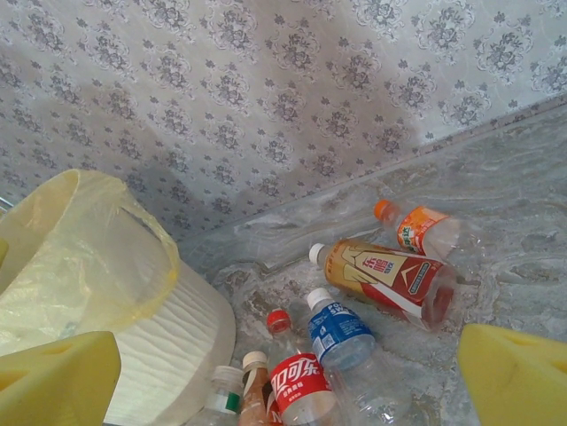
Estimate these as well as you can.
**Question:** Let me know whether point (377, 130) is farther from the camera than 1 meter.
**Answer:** No

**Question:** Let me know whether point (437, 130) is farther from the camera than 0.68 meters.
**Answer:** No

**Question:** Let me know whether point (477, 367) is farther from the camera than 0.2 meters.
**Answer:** No

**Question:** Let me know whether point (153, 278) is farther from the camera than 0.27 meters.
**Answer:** Yes

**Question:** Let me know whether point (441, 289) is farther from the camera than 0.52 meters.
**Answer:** No

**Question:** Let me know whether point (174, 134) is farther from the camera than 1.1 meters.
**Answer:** No

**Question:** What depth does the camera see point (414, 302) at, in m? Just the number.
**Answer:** 0.340

